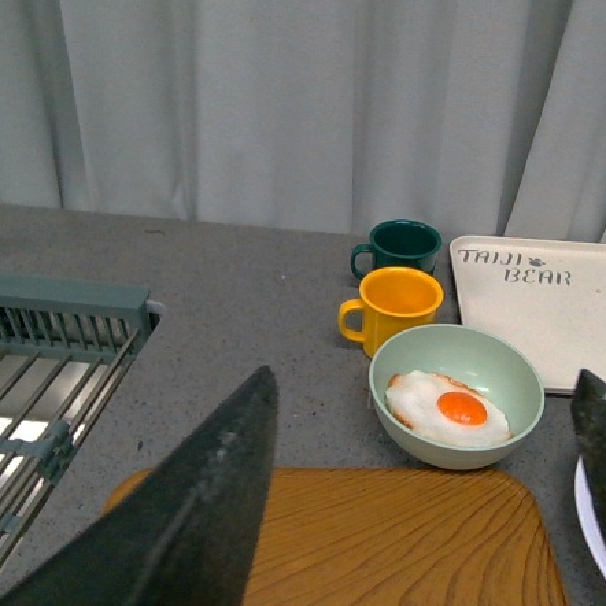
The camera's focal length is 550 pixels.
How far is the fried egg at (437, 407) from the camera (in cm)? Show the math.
Real size ~ 10.3 cm
Endpoints: (386, 390), (510, 431)
Size in the image = sqrt((510 - 386)**2 + (431 - 390)**2) = 131 px
Depth = focal length * real size / size in the image = 550 * 10.3 / 131 = 43.2 cm
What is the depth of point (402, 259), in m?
0.550
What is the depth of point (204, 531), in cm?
6.7
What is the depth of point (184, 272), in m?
0.642
